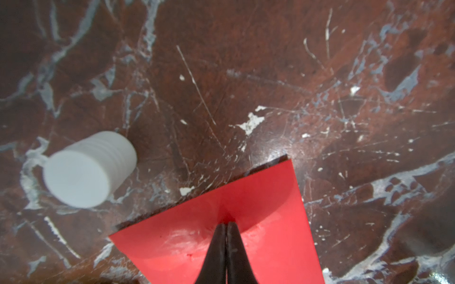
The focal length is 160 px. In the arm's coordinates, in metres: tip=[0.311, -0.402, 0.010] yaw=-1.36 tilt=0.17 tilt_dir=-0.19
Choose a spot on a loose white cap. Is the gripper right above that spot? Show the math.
Loose white cap: at (88, 169)
Where the gripper would land: (226, 227)
Gap right in the picture ≈ -0.053 m
Gap up in the picture ≈ 0.050 m
Picture right, in the arm's axes = (cos(yaw), sin(yaw)) = (cos(-1.36), sin(-1.36)) = (0.209, -0.978)
Picture up, in the arm's axes = (-sin(yaw), cos(yaw)) = (0.978, 0.209)
Move = gap right × picture right + gap up × picture up = -0.053 × (0.209, -0.978) + 0.050 × (0.978, 0.209) = (0.038, 0.062) m
New position = tip + move = (0.311, -0.402) + (0.038, 0.062) = (0.349, -0.340) m
Distance to move = √(0.038² + 0.062²) = 0.073 m
Lined up (within 0.02 m)? 0.073 ≥ 0.02, so no
